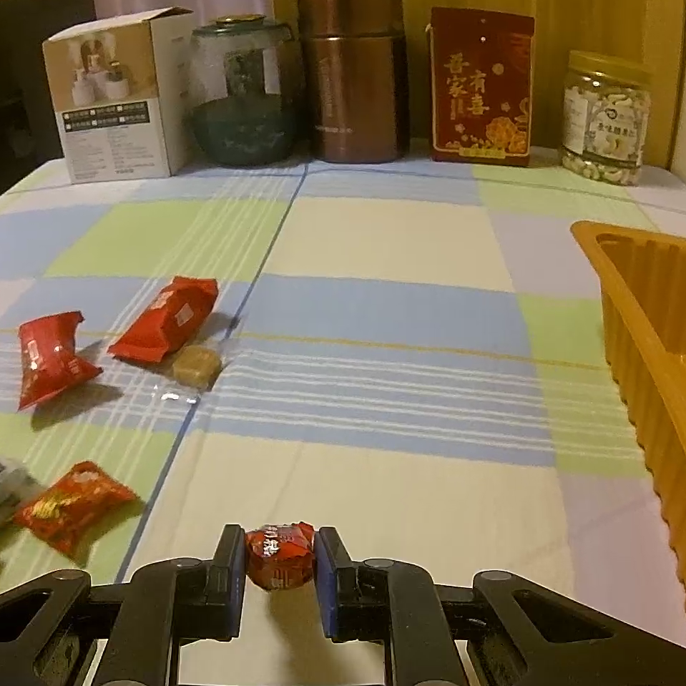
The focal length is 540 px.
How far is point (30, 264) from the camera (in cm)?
40.8
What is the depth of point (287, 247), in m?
0.378
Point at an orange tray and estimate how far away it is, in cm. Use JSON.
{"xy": [631, 317], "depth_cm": 17.4}
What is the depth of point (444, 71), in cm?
42.6
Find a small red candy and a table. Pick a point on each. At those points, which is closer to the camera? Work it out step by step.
Small red candy: pixel (277, 554), depth ≈ 12.7 cm
Table: pixel (389, 273), depth ≈ 33.7 cm
Depths: 12.7 < 33.7
Closer: small red candy
